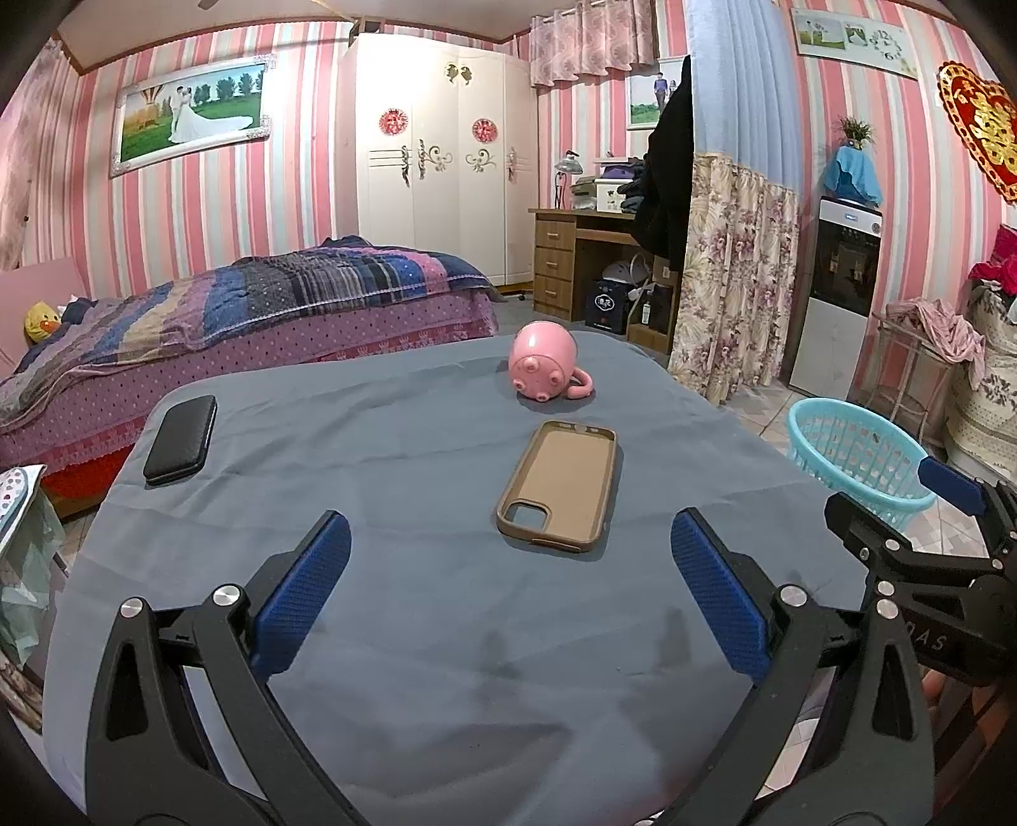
If the black phone and the pink pig-shaped mug traded places in a tray, with the pink pig-shaped mug moving to where the black phone is, which way in the image would the pink pig-shaped mug move, right or left? Answer: left
If I drag the pink pig-shaped mug straight toward the black phone, which way does it move in the image, left or right? Answer: left
